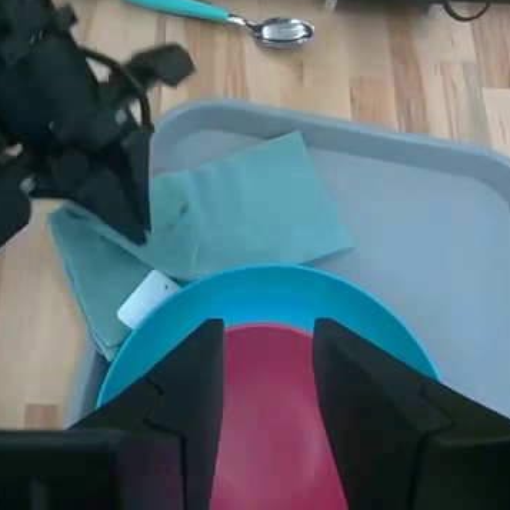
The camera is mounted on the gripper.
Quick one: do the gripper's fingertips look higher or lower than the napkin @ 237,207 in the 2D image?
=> lower
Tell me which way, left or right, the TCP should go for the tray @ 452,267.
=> right
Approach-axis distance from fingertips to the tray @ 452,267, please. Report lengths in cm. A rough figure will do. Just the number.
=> 27
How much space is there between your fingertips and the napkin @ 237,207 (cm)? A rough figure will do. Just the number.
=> 29
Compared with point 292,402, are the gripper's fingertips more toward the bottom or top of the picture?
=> top
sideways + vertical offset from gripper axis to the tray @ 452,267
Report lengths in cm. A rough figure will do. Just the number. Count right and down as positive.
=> (18, 9)
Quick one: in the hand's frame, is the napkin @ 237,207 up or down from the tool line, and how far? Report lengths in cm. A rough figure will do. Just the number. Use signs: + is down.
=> 4
